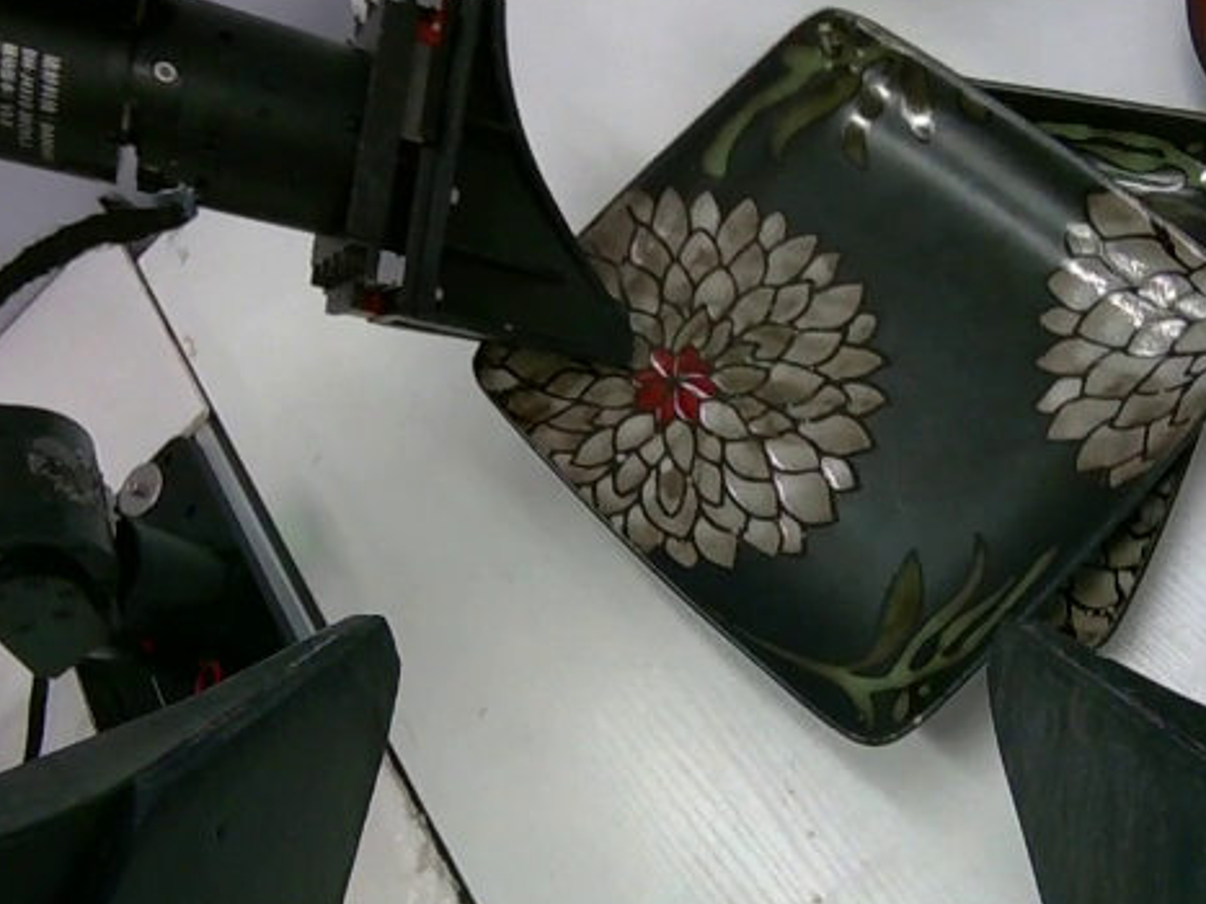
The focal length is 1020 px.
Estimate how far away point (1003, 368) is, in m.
0.328
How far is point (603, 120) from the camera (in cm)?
48.5
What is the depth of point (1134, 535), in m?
0.307
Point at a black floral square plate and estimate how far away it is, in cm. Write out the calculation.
Position in the image: (933, 352)
Edges: (687, 597), (1114, 106)
Span in pixels = √((1114 - 687)² + (597 - 106)²) = 651 px
True span ≈ 22.4 cm
Depth = focal length × true span / span in pixels = 1020 × 22.4 / 651 = 35.1 cm
